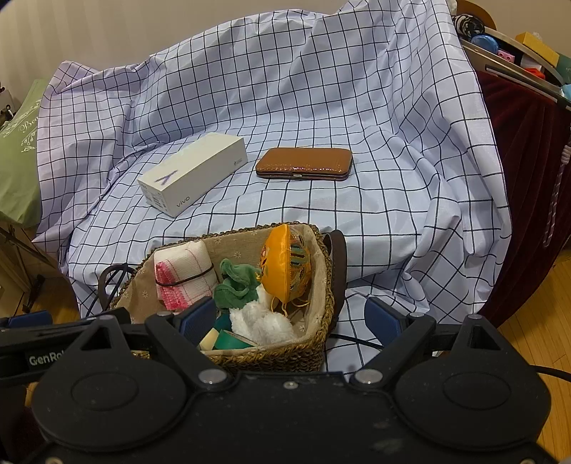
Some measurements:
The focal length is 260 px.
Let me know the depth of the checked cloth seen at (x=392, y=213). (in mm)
340 millimeters
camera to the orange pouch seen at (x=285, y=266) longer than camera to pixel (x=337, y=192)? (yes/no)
no
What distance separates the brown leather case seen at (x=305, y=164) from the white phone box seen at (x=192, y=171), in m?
0.180 meters
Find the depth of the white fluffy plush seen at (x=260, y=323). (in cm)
21.6 centimeters
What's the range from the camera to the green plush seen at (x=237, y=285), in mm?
305 millimeters
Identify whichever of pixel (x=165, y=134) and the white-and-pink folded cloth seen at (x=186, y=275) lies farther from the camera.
pixel (x=165, y=134)
